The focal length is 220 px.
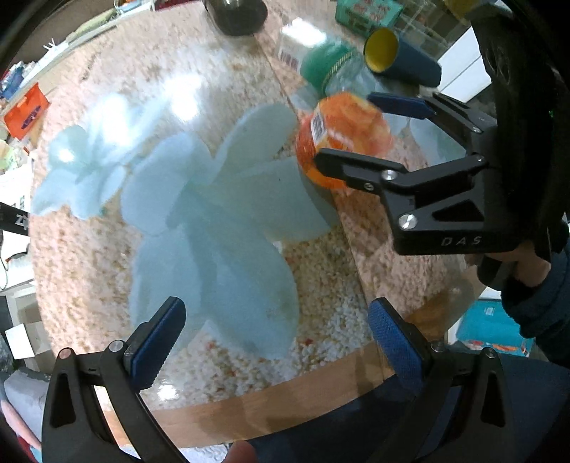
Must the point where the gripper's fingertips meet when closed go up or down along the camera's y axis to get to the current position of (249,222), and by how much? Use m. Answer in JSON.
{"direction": "up", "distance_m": 0.046}

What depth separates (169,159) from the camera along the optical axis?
0.158 metres

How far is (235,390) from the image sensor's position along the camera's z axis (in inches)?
5.61

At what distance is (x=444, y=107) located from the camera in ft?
0.363

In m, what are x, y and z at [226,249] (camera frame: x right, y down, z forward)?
(-0.040, 0.010, 0.158)

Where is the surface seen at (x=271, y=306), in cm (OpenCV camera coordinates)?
(-0.7, 5.2, 15.8)

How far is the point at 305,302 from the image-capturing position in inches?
6.39

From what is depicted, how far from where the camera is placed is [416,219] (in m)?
0.076

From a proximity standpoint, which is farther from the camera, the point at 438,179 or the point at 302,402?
the point at 302,402

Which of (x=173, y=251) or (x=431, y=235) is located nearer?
(x=431, y=235)

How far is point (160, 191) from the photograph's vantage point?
6.06 inches

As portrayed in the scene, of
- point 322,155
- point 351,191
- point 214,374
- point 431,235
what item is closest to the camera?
point 431,235

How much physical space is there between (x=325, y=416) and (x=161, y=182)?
25.2cm

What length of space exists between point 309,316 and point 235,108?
19.3 centimetres

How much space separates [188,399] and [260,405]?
6.1 cm

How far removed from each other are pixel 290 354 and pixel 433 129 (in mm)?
329

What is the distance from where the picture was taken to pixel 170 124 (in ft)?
0.532

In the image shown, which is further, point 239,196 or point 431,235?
point 239,196

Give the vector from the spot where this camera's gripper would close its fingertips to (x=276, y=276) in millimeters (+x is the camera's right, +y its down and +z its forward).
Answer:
(-3, -5, 31)

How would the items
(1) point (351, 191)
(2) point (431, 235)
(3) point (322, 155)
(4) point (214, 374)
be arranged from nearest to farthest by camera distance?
1. (2) point (431, 235)
2. (3) point (322, 155)
3. (4) point (214, 374)
4. (1) point (351, 191)

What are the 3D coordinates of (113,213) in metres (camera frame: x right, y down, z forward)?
(-0.141, -0.019, 0.144)

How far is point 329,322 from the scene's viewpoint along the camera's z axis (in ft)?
0.536

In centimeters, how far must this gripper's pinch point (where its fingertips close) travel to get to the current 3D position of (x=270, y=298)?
3.1

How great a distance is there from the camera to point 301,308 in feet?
0.529

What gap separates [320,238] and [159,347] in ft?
0.446

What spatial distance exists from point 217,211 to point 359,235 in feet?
0.387

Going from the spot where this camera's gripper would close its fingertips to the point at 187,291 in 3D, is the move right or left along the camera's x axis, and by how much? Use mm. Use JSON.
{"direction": "left", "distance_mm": 68}
